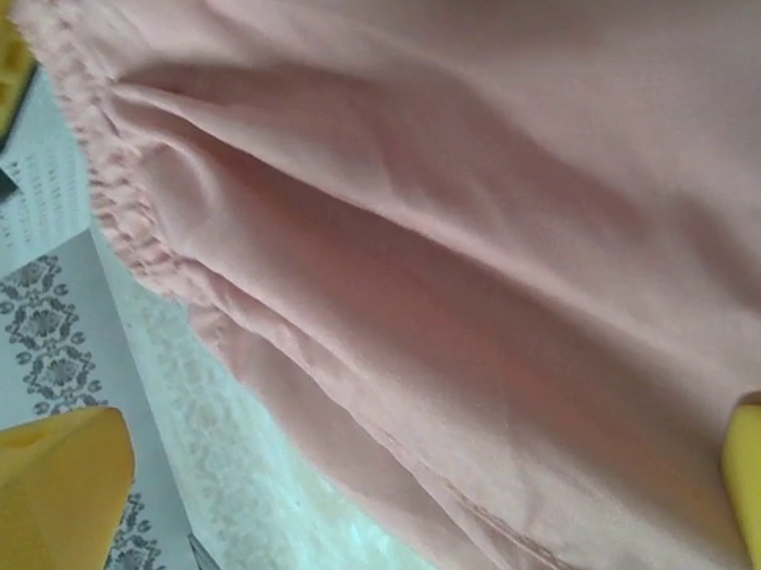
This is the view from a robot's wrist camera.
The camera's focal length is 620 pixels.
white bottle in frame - Nope.
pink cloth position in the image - (441, 167)
